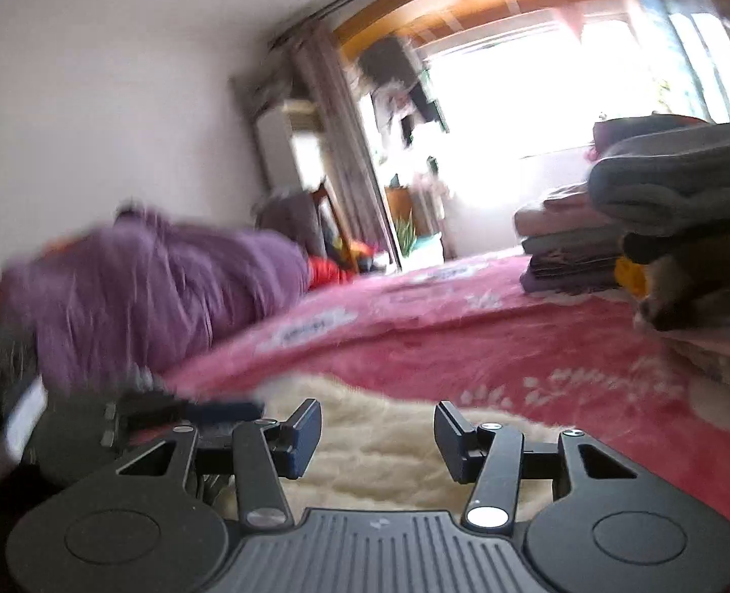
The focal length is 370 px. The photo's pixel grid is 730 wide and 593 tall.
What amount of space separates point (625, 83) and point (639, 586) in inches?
153.46

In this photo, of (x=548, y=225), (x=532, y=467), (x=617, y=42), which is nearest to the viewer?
(x=532, y=467)

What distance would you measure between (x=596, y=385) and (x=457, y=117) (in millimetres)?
3559

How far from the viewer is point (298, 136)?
221.1 centimetres

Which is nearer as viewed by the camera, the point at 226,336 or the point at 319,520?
the point at 319,520

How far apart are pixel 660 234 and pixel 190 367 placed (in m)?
0.84

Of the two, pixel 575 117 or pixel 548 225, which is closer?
pixel 548 225

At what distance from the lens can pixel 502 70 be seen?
2977 mm

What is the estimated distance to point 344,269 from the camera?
1741mm

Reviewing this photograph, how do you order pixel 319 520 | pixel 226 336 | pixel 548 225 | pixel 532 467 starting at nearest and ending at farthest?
pixel 319 520
pixel 532 467
pixel 548 225
pixel 226 336

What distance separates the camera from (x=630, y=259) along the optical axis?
0.744 feet

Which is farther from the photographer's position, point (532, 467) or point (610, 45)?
point (610, 45)

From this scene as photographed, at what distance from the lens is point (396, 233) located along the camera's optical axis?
2791mm

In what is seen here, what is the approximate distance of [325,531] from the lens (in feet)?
0.17

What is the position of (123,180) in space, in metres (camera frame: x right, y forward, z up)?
(-1.217, 1.557, 0.605)

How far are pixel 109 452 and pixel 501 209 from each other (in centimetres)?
357.5

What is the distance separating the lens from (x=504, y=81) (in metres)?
3.00

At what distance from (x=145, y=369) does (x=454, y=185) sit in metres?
3.26

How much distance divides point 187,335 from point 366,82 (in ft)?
8.63

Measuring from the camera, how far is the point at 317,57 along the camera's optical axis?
2.32 metres

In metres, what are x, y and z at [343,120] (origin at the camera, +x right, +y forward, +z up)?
(-0.151, 2.364, 1.198)

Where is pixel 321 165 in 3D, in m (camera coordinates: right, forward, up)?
(-0.285, 2.344, 0.854)

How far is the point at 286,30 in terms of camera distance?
2.42 metres
